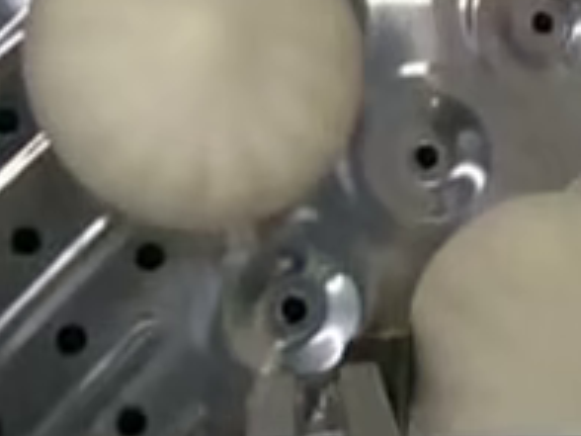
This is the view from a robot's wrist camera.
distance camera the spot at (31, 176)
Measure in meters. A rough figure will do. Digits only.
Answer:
0.25
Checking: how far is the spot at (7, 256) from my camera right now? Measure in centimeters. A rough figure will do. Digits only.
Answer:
24
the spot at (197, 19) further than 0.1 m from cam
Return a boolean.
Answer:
True
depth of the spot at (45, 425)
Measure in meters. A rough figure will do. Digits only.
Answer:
0.24
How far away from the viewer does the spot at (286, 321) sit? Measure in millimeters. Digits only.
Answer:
250
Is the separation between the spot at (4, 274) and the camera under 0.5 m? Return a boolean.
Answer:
True
